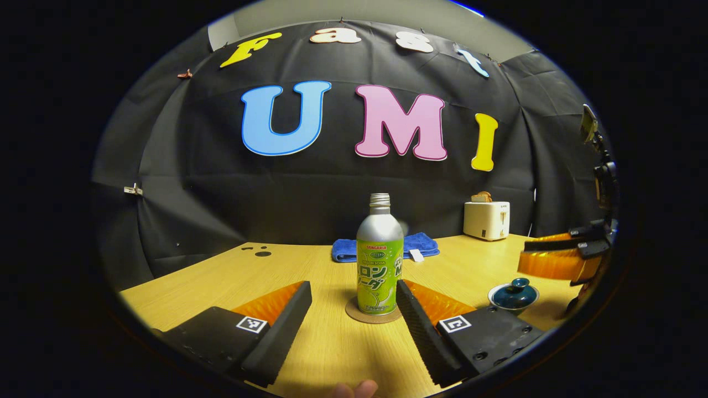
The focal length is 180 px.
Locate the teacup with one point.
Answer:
[514, 294]

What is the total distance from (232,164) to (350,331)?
24.92 inches

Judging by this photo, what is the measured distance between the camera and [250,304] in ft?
0.277

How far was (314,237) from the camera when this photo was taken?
582 mm

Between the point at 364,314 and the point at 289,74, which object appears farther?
the point at 289,74

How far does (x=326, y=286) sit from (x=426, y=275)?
0.698 feet

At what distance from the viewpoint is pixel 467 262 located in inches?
15.41

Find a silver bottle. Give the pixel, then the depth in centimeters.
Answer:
[379,260], 19.8 centimeters

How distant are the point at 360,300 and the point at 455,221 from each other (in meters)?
0.622

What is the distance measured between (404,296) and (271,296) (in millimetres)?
98

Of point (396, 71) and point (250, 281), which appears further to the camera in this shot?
point (396, 71)

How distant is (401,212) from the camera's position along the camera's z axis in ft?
2.046

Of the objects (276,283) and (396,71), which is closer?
(276,283)

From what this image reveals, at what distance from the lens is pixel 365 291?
0.675 feet

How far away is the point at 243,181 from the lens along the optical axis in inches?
20.31

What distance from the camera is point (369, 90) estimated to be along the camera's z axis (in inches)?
20.56

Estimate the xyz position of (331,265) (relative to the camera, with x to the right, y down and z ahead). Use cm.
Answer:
(-6.4, 17.1, 40.2)

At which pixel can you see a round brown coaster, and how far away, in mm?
(373,316), 198 mm

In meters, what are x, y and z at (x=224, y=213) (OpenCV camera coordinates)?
(-0.485, 0.044, 0.520)

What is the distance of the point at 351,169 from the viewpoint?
0.562 m
